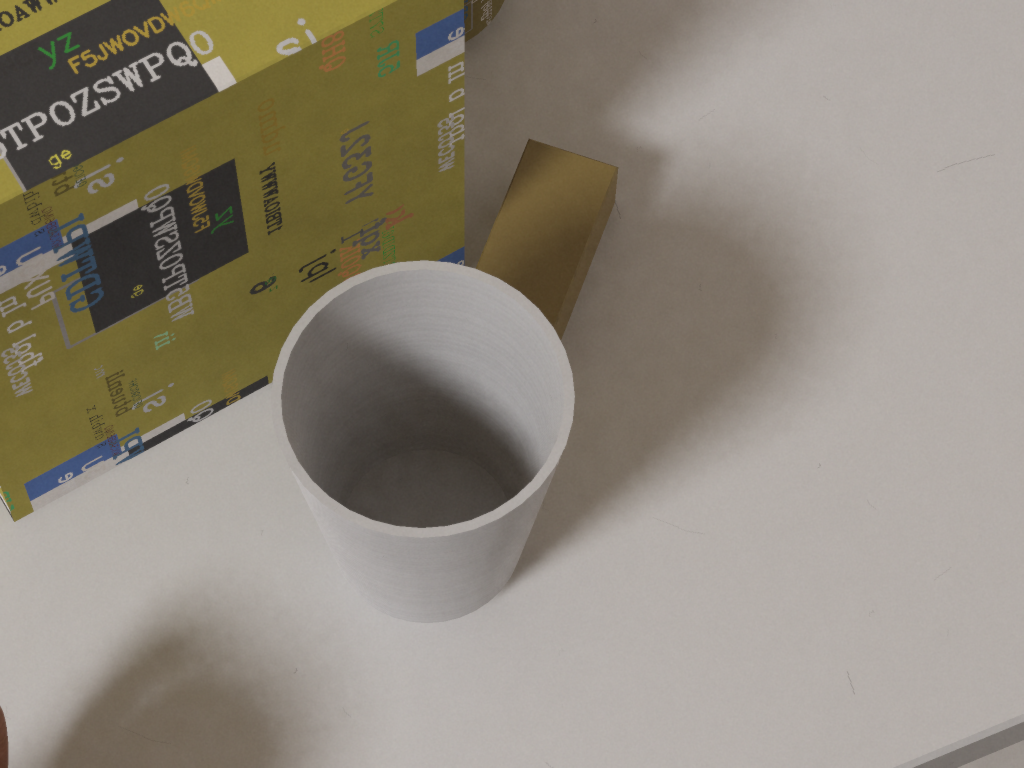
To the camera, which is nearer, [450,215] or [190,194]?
[190,194]

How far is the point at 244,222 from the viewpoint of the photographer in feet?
2.82

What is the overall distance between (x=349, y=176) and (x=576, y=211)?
0.382ft

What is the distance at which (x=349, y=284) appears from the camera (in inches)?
33.83

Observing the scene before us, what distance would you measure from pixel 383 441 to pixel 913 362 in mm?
183

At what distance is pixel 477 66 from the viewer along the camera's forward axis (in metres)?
1.02

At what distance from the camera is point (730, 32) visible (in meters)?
1.03

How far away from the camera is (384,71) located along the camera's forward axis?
0.83m

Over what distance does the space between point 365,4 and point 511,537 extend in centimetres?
17.1

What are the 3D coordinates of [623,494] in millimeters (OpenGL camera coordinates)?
(37, -37, -952)

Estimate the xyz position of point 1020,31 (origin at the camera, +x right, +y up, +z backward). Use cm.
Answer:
(18.2, 12.6, -102.8)

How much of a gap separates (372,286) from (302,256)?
44mm

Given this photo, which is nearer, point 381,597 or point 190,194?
point 190,194

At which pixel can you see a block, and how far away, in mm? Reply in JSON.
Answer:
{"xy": [550, 227], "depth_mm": 962}

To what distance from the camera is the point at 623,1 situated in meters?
1.03

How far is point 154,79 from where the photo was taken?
78.8 cm

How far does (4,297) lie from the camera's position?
2.675ft
